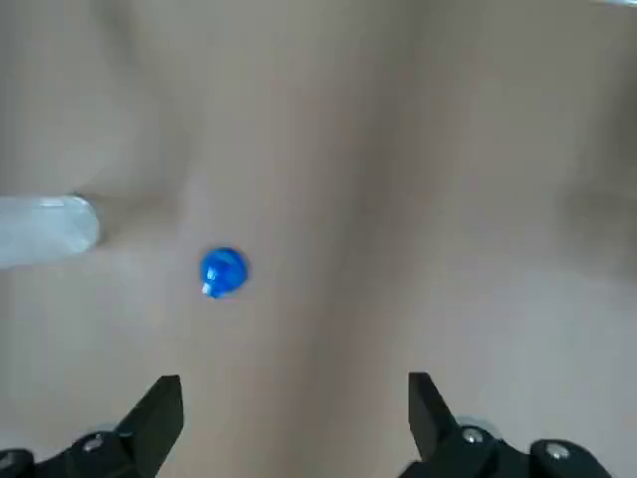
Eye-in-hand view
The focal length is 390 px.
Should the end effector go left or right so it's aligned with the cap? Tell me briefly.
The cap? left.
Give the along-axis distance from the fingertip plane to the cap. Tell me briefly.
Around 15.0 inches to go.
